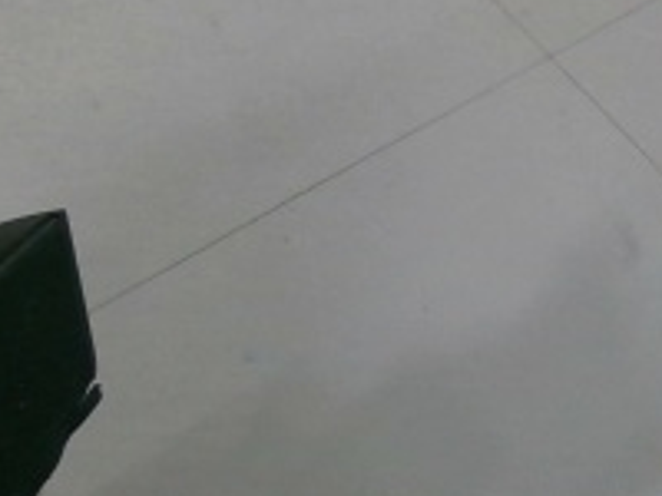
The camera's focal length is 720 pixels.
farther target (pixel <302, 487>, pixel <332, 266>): pixel <332, 266>
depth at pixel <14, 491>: 7.3 centimetres
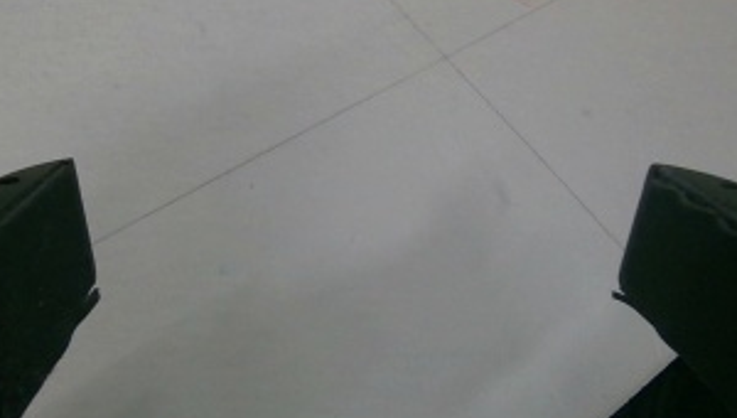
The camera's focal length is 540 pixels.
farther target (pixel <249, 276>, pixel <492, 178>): pixel <492, 178>
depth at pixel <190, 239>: 13.6 centimetres
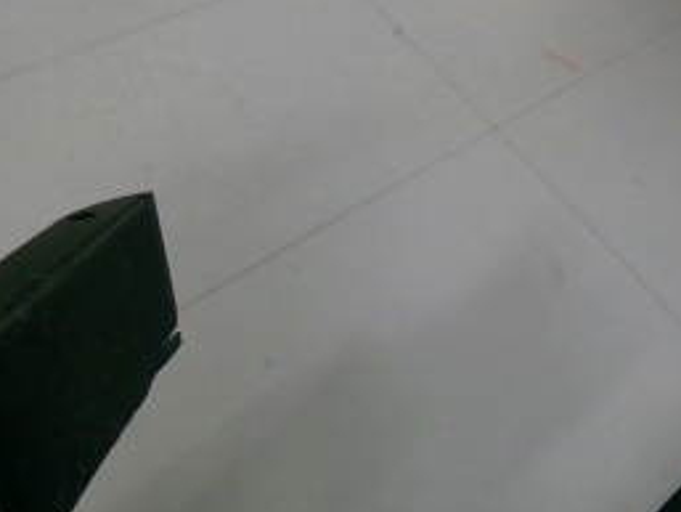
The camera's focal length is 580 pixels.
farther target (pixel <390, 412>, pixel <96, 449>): pixel <390, 412>
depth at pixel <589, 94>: 18.6 centimetres
